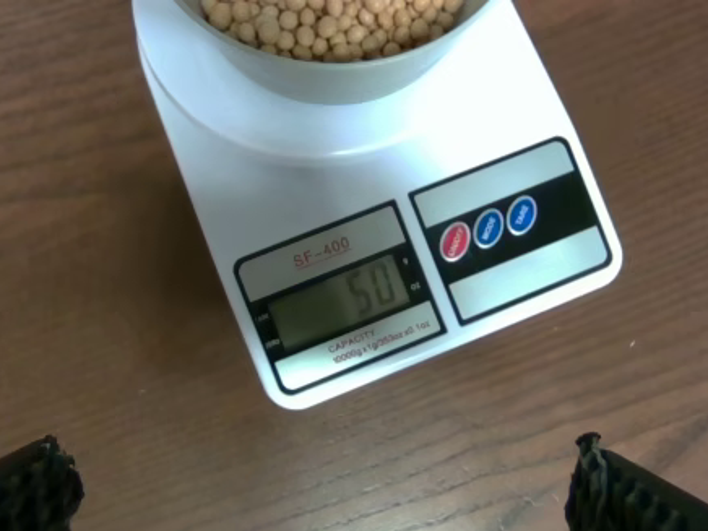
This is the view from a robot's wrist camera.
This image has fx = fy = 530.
The straight-line distance between the gripper tips and the bowl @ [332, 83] is 12.7 centimetres.
The straight-line distance between the gripper tips and the display is 11.5 centimetres.
The straight-line distance between the gripper tips and the scale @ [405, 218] is 13.2 centimetres.
